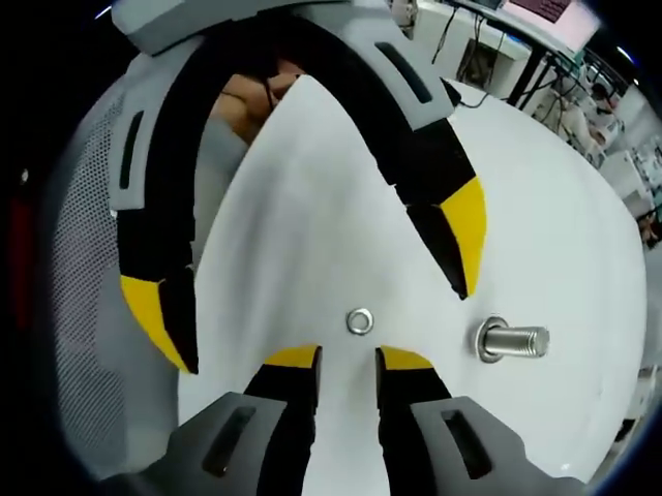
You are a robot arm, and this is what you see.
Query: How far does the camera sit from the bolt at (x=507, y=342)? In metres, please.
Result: About 0.098 m.
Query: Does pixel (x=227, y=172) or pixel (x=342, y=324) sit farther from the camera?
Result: Pixel (x=227, y=172).
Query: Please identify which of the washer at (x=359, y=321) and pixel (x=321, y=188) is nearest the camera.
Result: The washer at (x=359, y=321).
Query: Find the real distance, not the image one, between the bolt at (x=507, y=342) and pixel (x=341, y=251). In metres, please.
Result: About 0.133 m.
